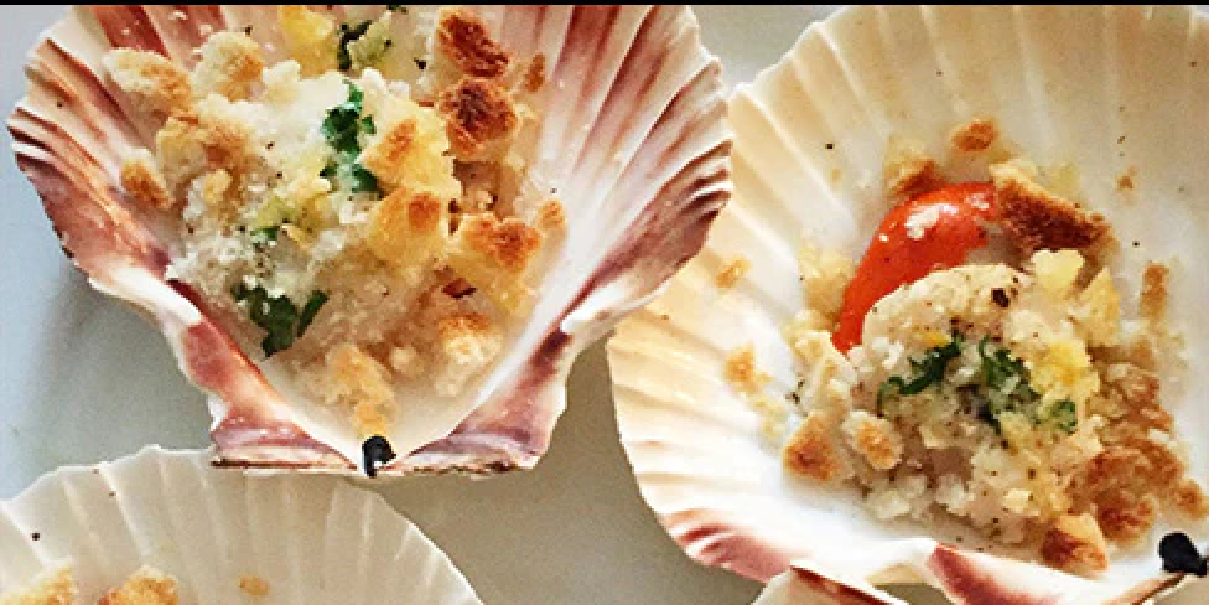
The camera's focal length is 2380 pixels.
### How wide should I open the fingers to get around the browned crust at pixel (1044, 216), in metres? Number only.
0.010

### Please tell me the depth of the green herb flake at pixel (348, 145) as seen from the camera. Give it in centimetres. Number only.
36.8

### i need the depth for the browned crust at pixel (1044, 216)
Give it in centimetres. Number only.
37.3

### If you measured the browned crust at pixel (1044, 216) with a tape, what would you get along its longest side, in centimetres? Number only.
1.8

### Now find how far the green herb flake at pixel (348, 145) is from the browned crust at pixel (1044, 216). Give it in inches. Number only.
4.3

